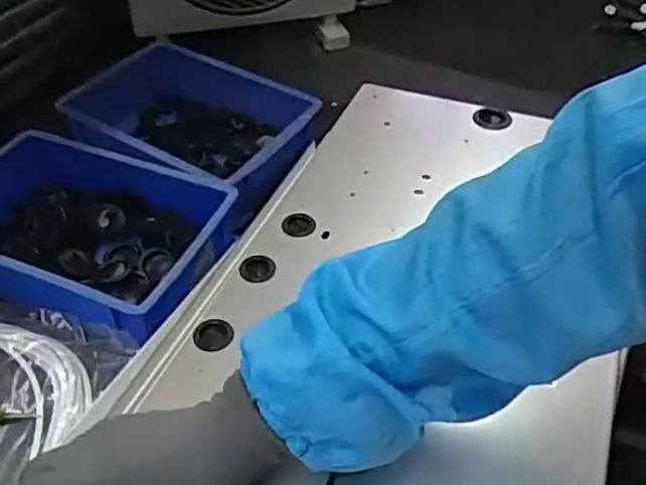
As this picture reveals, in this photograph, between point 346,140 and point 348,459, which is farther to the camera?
point 346,140

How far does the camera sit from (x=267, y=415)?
0.366 m

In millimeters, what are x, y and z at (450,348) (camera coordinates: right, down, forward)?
(64, 54, 342)

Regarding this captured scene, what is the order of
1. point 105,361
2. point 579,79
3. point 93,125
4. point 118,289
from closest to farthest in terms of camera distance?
point 105,361, point 118,289, point 93,125, point 579,79

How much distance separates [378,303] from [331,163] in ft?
1.093

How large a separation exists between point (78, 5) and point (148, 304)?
621 millimetres

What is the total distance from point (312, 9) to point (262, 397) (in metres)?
0.917

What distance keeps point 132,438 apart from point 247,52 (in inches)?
34.86

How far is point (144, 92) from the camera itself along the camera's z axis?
981 millimetres

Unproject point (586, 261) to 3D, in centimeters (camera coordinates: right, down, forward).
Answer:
(12.5, 0.9, 32.1)

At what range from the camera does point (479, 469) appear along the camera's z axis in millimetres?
424

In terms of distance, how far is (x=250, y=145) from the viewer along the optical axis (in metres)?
0.903

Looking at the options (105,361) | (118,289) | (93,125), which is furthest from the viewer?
(93,125)

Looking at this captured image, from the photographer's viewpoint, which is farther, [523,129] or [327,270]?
[523,129]

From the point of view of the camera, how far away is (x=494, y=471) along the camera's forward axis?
423 mm

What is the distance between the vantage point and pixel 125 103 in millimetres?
970

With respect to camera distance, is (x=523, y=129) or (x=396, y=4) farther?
(x=396, y=4)

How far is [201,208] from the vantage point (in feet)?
2.486

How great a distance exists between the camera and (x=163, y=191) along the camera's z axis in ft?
2.591

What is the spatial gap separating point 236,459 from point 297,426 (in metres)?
0.041

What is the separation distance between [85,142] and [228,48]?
39.7 centimetres

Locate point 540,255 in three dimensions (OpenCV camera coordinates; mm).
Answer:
(105, 6, 327)

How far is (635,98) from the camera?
296mm
